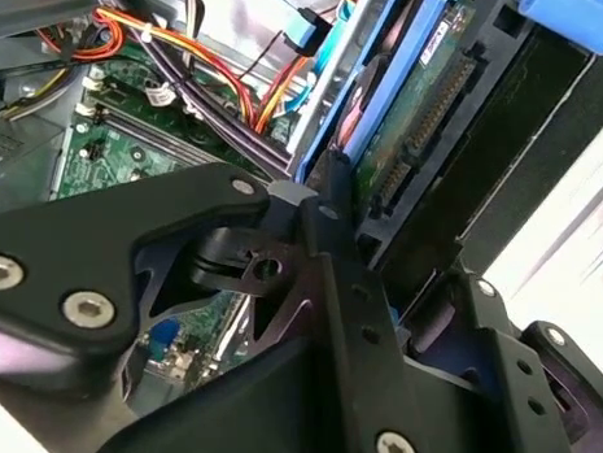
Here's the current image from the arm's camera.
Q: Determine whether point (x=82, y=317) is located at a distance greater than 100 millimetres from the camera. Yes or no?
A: no
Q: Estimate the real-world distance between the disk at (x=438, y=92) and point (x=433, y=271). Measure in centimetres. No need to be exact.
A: 4 centimetres
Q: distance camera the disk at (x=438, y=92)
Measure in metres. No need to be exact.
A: 0.11 metres
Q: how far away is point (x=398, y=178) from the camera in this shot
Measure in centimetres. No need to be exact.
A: 12 centimetres
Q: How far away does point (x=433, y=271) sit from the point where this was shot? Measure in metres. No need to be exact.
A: 0.13 metres
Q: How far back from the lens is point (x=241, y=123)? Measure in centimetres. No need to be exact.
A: 31 centimetres
